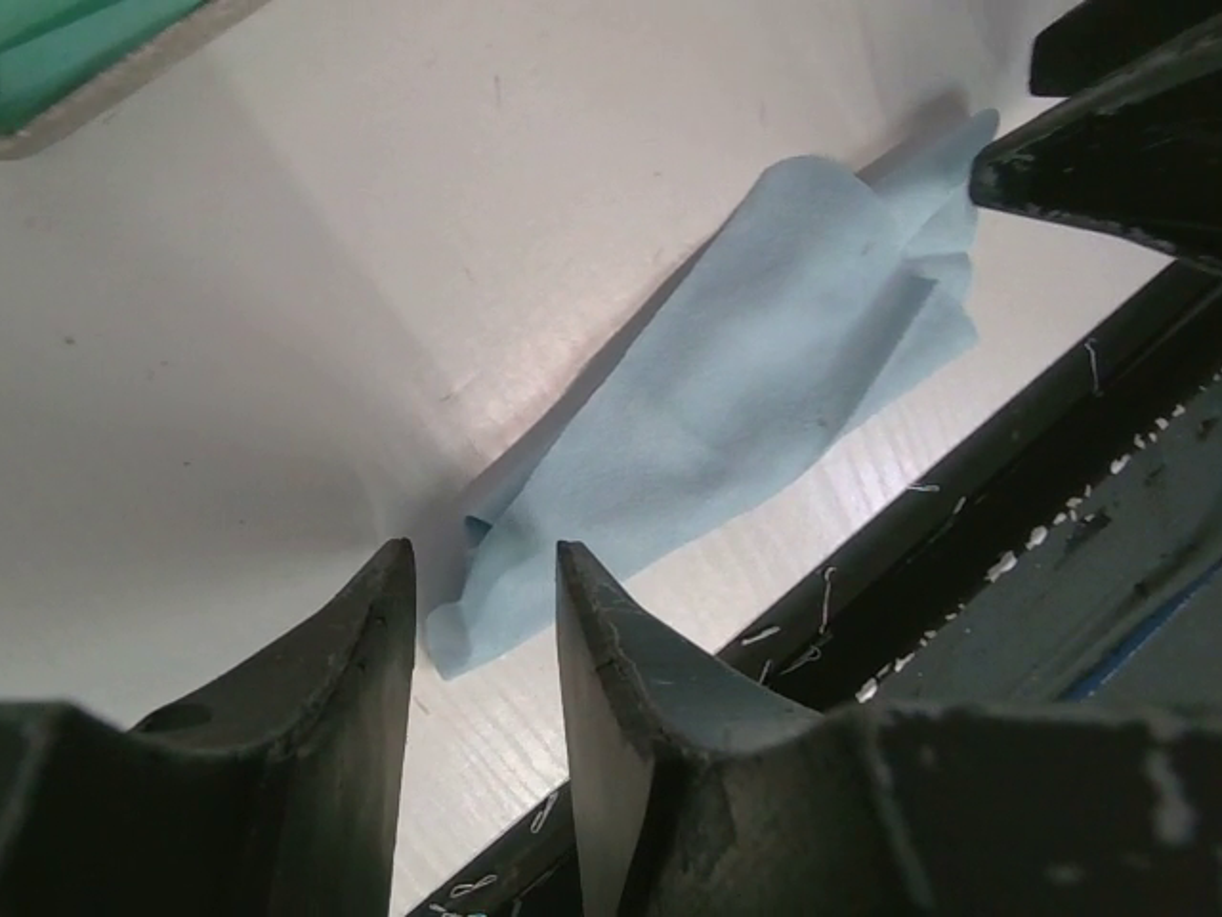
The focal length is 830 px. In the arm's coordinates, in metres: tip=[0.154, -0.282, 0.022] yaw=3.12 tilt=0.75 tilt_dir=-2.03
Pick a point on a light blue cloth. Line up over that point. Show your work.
Light blue cloth: pixel (812, 319)
Where the gripper would land: (459, 541)
Offset right in the image ≈ 0.082 m
Offset up in the image ≈ 0.042 m
Image right, in the arm's axes = (cos(yaw), sin(yaw)) = (cos(3.12), sin(3.12)) = (-1.000, 0.022)
Image up, in the arm's axes = (-sin(yaw), cos(yaw)) = (-0.022, -1.000)
Move = offset right × image right + offset up × image up = 0.082 × (-1.000, 0.022) + 0.042 × (-0.022, -1.000) = (-0.083, -0.040) m
Target = tip + move = (0.154, -0.282) + (-0.083, -0.040) = (0.071, -0.322) m
Distance to move = √((-0.083)² + (-0.040)²) = 0.092 m
Lined up before the move (within 0.02 m)? 0.092 ≥ 0.02, so no
